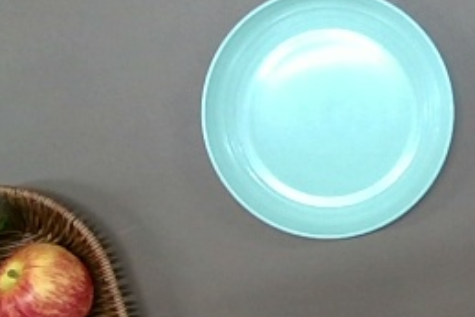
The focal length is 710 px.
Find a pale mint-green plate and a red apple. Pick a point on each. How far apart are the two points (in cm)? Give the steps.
Pale mint-green plate: pixel (327, 92), depth ≈ 57.4 cm
Red apple: pixel (37, 295), depth ≈ 53.1 cm
Difference across the image ≈ 26.7 cm
Depth difference = 57.4 − 53.1 = 4.3 cm
Distance = √(difference across the image² + depth difference²) = √(26.7² + 4.3²) = 27.0 cm
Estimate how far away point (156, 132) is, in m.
0.590
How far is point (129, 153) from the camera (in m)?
0.592
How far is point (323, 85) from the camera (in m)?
0.574
